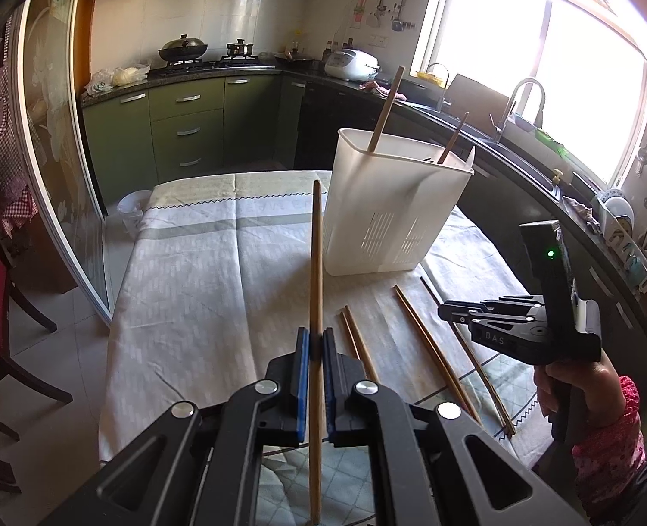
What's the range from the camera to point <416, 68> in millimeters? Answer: Approximately 1296 millimetres.
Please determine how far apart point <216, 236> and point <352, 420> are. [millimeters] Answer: Approximately 308 millimetres.
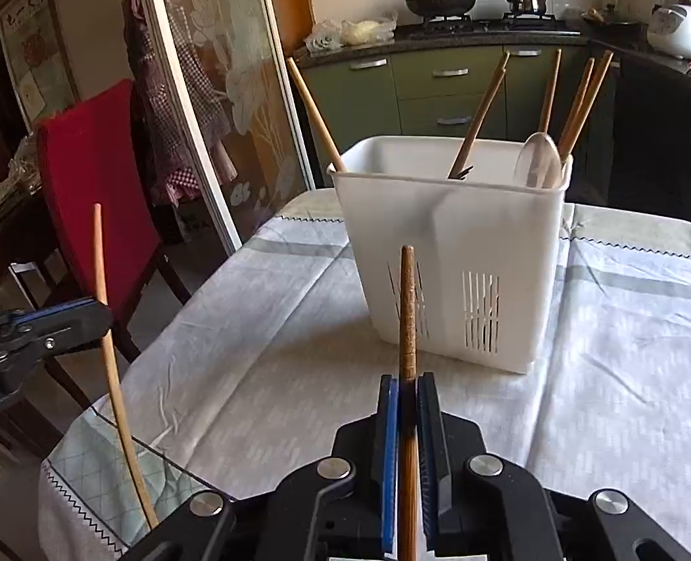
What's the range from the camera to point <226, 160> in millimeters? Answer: Approximately 1079 millimetres.
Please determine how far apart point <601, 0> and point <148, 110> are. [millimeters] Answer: Approximately 2188 millimetres.
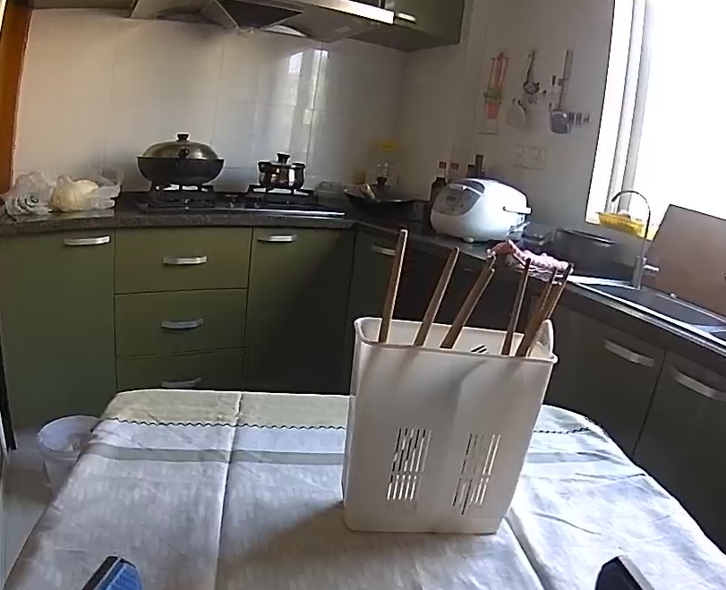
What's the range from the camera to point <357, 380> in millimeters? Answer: Approximately 379 millimetres.
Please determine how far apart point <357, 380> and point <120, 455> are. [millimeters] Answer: Approximately 254 millimetres.
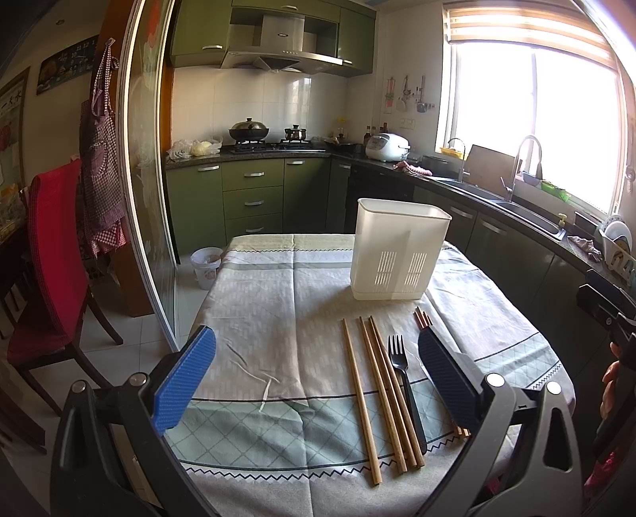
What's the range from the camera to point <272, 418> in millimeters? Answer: Approximately 216 millimetres.
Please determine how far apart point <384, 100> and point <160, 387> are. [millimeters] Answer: Approximately 2414 millimetres.
